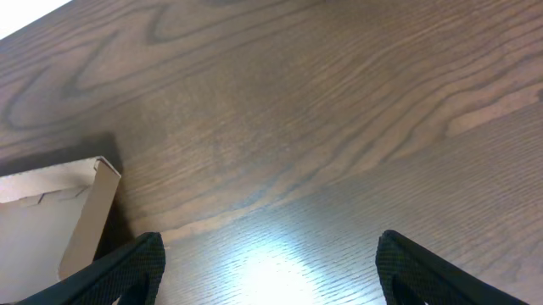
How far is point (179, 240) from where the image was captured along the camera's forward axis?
0.356 m

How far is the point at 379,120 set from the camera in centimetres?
32.0

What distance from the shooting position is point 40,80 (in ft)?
1.221

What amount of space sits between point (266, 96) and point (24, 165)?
0.352 meters

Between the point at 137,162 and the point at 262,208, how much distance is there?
0.574 feet

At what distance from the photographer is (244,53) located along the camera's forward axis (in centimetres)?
33.6

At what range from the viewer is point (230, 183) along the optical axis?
0.344 metres

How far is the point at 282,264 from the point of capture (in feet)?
1.116

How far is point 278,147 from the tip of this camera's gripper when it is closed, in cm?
24.4

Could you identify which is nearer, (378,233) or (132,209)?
(378,233)

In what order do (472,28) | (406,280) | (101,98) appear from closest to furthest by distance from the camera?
(406,280) → (472,28) → (101,98)

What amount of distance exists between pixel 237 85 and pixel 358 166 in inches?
6.88

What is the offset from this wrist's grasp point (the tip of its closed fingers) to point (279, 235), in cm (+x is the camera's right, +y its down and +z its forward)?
(1.3, 6.9, 24.5)

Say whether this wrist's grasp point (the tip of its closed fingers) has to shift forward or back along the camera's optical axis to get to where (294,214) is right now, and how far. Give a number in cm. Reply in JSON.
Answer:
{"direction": "forward", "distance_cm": 24.1}

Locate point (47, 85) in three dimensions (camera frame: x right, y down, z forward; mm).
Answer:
(-301, -89, 371)

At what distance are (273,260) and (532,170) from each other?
0.310 metres

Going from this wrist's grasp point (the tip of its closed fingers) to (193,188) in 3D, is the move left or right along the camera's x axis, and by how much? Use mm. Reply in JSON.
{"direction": "left", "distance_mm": 97}

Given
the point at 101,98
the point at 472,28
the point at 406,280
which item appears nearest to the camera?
the point at 406,280

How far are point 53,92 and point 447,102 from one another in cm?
50.0

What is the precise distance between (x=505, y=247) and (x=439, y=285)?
0.346m

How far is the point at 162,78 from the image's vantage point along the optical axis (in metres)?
0.350

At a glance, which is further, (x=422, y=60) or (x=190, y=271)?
(x=190, y=271)

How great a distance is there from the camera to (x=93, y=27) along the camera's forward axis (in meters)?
0.360

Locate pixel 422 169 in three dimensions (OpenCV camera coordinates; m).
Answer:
(0.177, 0.021, 0.316)

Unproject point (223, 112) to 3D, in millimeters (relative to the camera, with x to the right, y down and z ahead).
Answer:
(-56, -49, 342)

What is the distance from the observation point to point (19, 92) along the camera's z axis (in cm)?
37.7

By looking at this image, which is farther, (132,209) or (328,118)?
(132,209)
